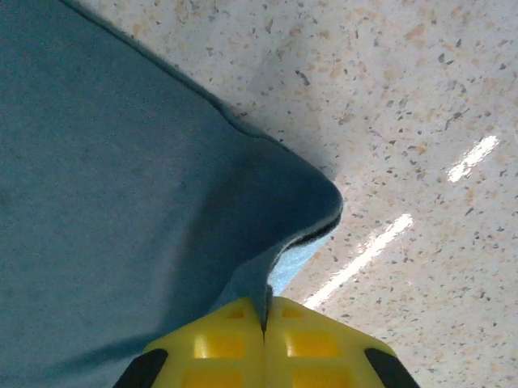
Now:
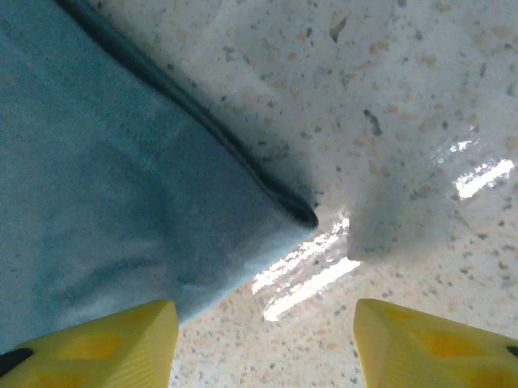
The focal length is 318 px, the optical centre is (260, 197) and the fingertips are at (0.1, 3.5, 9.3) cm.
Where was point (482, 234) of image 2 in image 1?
[392, 141]
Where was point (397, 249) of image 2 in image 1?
[341, 162]
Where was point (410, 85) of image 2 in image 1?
[318, 50]
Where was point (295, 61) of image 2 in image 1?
[248, 49]
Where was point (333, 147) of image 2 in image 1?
[282, 98]
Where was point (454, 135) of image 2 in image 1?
[353, 76]
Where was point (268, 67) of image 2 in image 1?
[234, 55]
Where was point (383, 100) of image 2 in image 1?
[305, 62]
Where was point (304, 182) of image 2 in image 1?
[270, 125]
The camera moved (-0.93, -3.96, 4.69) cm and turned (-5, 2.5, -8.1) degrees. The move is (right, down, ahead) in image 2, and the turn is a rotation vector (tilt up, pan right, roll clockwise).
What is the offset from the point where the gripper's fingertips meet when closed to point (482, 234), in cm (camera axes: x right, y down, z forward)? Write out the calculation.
Same point in image 1: (392, 141)
Lens distortion: small
Without the rotation = (392, 141) rotated by (5, -2.5, 8.1) degrees = (387, 132)
Disparity in y = 132 - 234 = -102 px
Pixels from centre = 132 - 197 = -65 px
Depth = (focal length * move down - pixels from centre * move ahead) / disparity = (318 * (-3.96) - (-65) * 4.69) / (-102) = (-1259.28 - (-304.85)) / (-102) = -954.43 / (-102) = 9.4 cm
Right of the camera = (x - centre x) * depth / focal length = (482 - 260) * 9.4 / 318 = 6.6 cm
Down from the camera = (y - centre y) * depth / focal length = (234 - 197) * 9.4 / 318 = 1.1 cm
From the fingertips = (right, down, depth) - fingertips = (6.6, 1.1, 9.4) - (0.1, 3.5, 9.3) = (6.5, -2.4, 0.1) cm
Between the fingers? no
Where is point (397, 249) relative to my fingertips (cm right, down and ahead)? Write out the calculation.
Same point in image 1: (341, 162)
Lens distortion: small
Without the rotation = (341, 162) rotated by (5, -2.5, 8.1) degrees = (333, 145)
Disparity in y = 145 - 249 = -104 px
Pixels from centre = 145 - 197 = -52 px
Depth = (focal length * move down - pixels from centre * move ahead) / disparity = (318 * (-3.96) - (-52) * 4.69) / (-104) = (-1259.28 - (-243.88)) / (-104) = -1015.4 / (-104) = 9.8 cm
Right of the camera = (x - centre x) * depth / focal length = (397 - 260) * 9.8 / 318 = 4.2 cm
Down from the camera = (y - centre y) * depth / focal length = (249 - 197) * 9.8 / 318 = 1.6 cm
From the fingertips = (right, down, depth) - fingertips = (4.2, 1.6, 9.8) - (0.1, 3.5, 9.3) = (4.1, -1.9, 0.5) cm
Between the fingers? maybe
